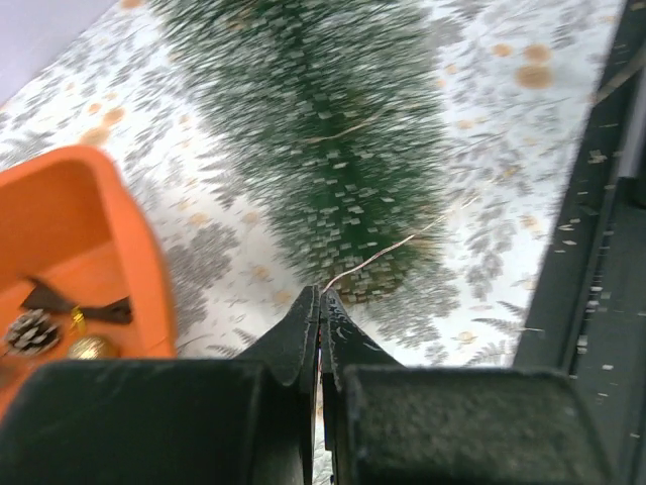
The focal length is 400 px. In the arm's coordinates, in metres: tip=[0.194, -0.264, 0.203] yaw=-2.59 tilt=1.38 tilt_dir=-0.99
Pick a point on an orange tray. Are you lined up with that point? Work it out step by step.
Orange tray: pixel (75, 231)
Going straight down, the gripper lands at: (353, 387)
Error right in the picture ≈ -0.262 m
Error up in the picture ≈ 0.138 m
Picture right, in the arm's axes = (cos(yaw), sin(yaw)) = (cos(-2.59), sin(-2.59)) = (-0.852, -0.524)
Picture up, in the arm's axes = (-sin(yaw), cos(yaw)) = (0.524, -0.852)
Move = error right × picture right + error up × picture up = -0.262 × (-0.852, -0.524) + 0.138 × (0.524, -0.852) = (0.296, 0.020) m
New position = tip + move = (0.194, -0.264) + (0.296, 0.020) = (0.490, -0.244) m
Distance to move = √(0.296² + 0.020²) = 0.297 m
Lined up (within 0.02 m)? 0.297 ≥ 0.02, so no
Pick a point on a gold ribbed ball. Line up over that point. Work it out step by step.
Gold ribbed ball: pixel (91, 348)
Going straight down, the gripper lands at: (353, 387)
Error right in the picture ≈ -0.210 m
Error up in the picture ≈ 0.026 m
Picture right, in the arm's axes = (cos(yaw), sin(yaw)) = (cos(-2.59), sin(-2.59)) = (-0.852, -0.524)
Picture up, in the arm's axes = (-sin(yaw), cos(yaw)) = (0.524, -0.852)
Move = error right × picture right + error up × picture up = -0.210 × (-0.852, -0.524) + 0.026 × (0.524, -0.852) = (0.193, 0.088) m
New position = tip + move = (0.194, -0.264) + (0.193, 0.088) = (0.387, -0.176) m
Distance to move = √(0.193² + 0.088²) = 0.212 m
Lined up to begin with (within 0.02 m)? 0.212 ≥ 0.02, so no
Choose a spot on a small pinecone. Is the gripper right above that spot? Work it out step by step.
Small pinecone: pixel (32, 333)
Going straight down, the gripper lands at: (353, 387)
Error right in the picture ≈ -0.266 m
Error up in the picture ≈ 0.038 m
Picture right, in the arm's axes = (cos(yaw), sin(yaw)) = (cos(-2.59), sin(-2.59)) = (-0.852, -0.524)
Picture up, in the arm's axes = (-sin(yaw), cos(yaw)) = (0.524, -0.852)
Move = error right × picture right + error up × picture up = -0.266 × (-0.852, -0.524) + 0.038 × (0.524, -0.852) = (0.247, 0.107) m
New position = tip + move = (0.194, -0.264) + (0.247, 0.107) = (0.441, -0.157) m
Distance to move = √(0.247² + 0.107²) = 0.269 m
Lined up (within 0.02 m)? 0.269 ≥ 0.02, so no
